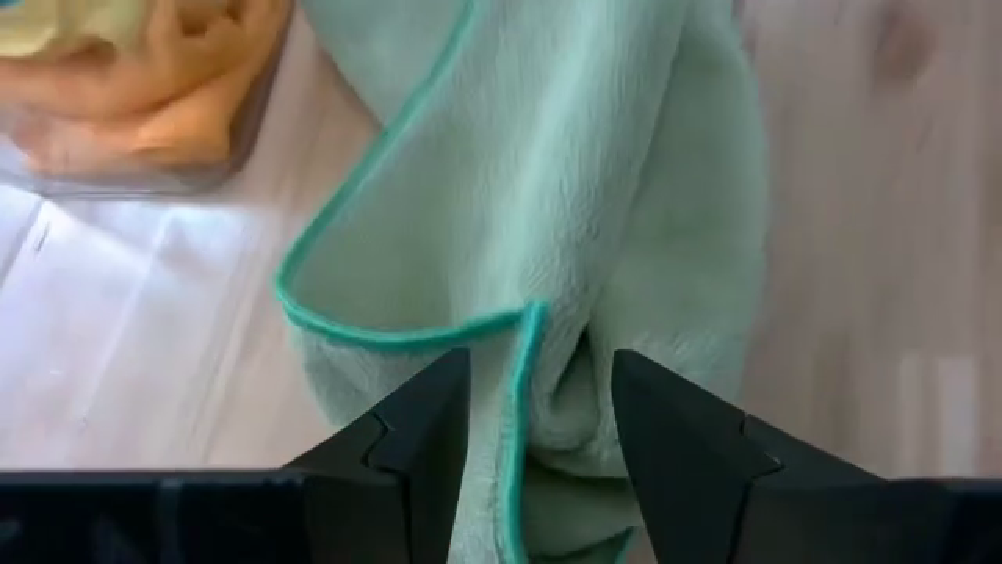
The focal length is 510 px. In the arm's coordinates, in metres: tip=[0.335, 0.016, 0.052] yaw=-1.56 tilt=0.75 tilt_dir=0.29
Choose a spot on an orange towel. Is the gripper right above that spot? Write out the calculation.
Orange towel: pixel (79, 141)
Going straight down, the gripper lands at: (566, 392)
Offset right in the picture ~ -0.235 m
Offset up in the picture ~ 0.132 m
Picture right, in the arm's axes = (cos(yaw), sin(yaw)) = (cos(-1.56), sin(-1.56)) = (0.011, -1.000)
Picture up, in the arm's axes = (-sin(yaw), cos(yaw)) = (1.000, 0.011)
Move = offset right * picture right + offset up * picture up = -0.235 * (0.011, -1.000) + 0.132 * (1.000, 0.011) = (0.129, 0.236) m
Target = tip + move = (0.335, 0.016) + (0.129, 0.236) = (0.464, 0.252) m
Distance to move = sqrt(0.129**2 + 0.236**2) = 0.269 m
Lined up (within 0.02 m)? 0.269 >= 0.02, so no
